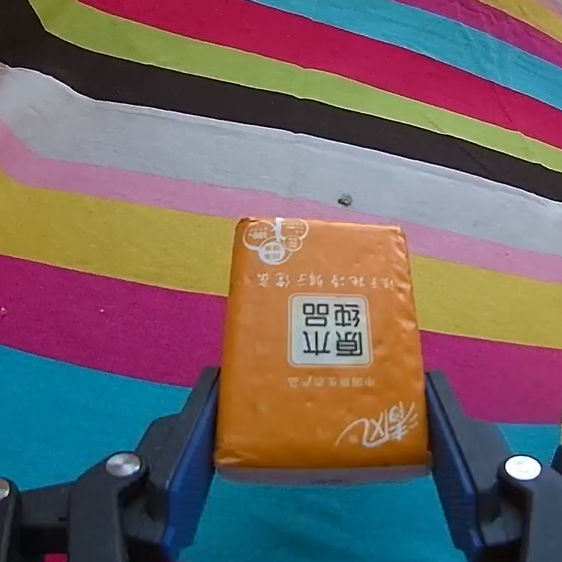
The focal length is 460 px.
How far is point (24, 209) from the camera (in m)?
0.186
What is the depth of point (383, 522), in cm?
14.3
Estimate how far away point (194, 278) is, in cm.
19.0
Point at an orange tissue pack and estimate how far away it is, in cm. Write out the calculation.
Position in the image: (319, 385)
Edge pixels: (222, 347), (420, 355)
Span in pixels = √((420 - 222)² + (355 - 347)²) = 198 px
Physical span ≈ 4.8 cm
Depth = focal length × physical span / span in pixels = 460 × 4.8 / 198 = 11.2 cm
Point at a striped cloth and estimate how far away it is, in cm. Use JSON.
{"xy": [116, 57], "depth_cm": 27.3}
